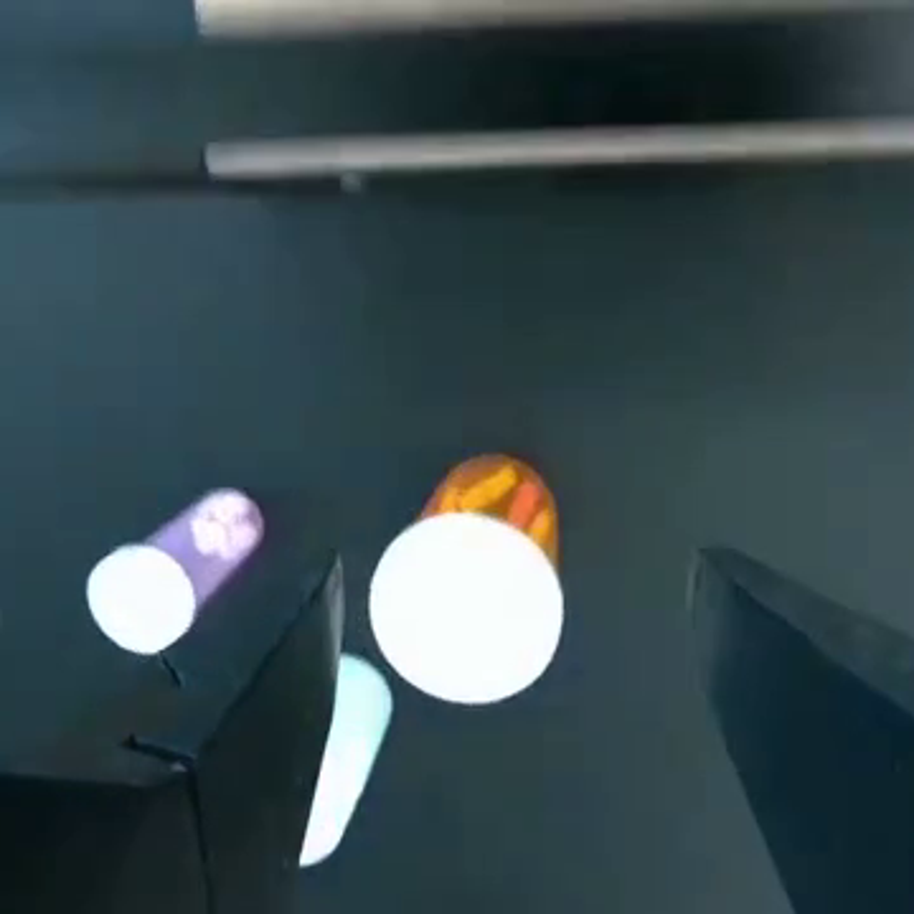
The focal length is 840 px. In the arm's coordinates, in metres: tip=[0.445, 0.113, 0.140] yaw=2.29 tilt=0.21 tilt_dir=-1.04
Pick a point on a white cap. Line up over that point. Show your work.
White cap: pixel (143, 595)
Going straight down, the gripper lands at: (594, 372)
Gap right in the image ≈ -0.107 m
Gap up in the image ≈ -0.047 m
Image right, in the arm's axes = (cos(yaw), sin(yaw)) = (cos(2.29), sin(2.29)) = (-0.659, 0.752)
Image up, in the arm's axes = (-sin(yaw), cos(yaw)) = (-0.752, -0.659)
Move = gap right × image right + gap up × image up = -0.107 × (-0.659, 0.752) + (-0.047) × (-0.752, -0.659) = (0.106, -0.049) m
New position = tip + move = (0.445, 0.113) + (0.106, -0.049) = (0.551, 0.064) m
Distance to move = √(0.106² + (-0.049)²) = 0.117 m
Already lined up (within 0.02 m)? 0.117 ≥ 0.02, so no
